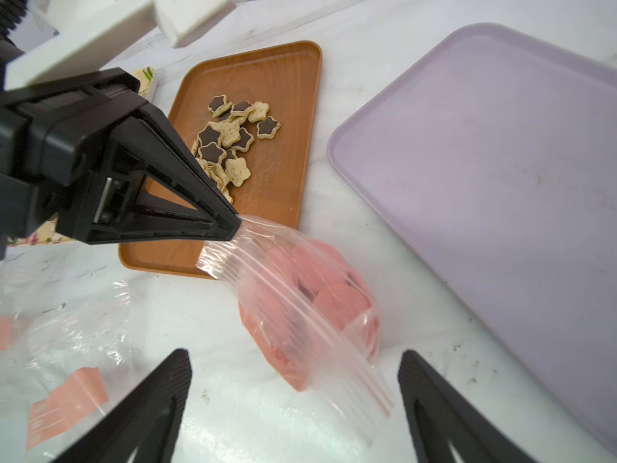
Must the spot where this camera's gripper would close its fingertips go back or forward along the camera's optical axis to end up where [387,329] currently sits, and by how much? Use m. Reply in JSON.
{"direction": "forward", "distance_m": 0.115}

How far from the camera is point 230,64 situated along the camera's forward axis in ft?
1.257

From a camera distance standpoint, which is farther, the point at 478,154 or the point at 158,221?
the point at 478,154

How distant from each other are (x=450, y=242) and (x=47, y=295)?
0.470 metres

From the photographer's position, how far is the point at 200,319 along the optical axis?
25.5cm

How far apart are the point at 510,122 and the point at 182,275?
0.346 m

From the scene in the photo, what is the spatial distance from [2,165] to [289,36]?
1.304 ft

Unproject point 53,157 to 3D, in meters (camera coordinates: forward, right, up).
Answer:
(0.085, -0.090, 0.024)

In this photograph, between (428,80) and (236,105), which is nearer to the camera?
(428,80)

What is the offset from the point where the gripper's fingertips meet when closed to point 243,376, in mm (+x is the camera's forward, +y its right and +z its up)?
(129, -52, -70)

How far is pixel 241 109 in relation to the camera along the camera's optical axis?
317mm

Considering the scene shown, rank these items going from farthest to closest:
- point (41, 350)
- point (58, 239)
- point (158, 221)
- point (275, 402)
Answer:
point (58, 239) > point (41, 350) > point (275, 402) > point (158, 221)

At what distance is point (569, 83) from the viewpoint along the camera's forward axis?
241mm

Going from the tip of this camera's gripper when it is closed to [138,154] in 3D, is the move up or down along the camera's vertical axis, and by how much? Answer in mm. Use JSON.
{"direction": "up", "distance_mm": 80}

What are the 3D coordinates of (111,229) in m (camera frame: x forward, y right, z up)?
(0.128, -0.102, 0.001)

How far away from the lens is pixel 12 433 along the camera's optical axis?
10.33 inches

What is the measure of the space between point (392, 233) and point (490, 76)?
0.604 feet

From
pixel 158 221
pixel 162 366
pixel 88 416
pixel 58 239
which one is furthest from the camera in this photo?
pixel 58 239

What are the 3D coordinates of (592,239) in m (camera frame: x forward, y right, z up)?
(0.199, 0.204, -0.005)

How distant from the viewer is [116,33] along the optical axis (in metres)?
0.100

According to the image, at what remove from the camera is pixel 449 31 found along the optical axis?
305 millimetres

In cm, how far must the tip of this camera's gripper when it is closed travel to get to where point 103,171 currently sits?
11.6

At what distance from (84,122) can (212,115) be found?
290mm

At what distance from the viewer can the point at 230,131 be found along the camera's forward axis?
12.03 inches

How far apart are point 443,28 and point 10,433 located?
63.9 centimetres

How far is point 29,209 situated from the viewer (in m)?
0.093

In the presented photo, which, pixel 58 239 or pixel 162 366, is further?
pixel 58 239
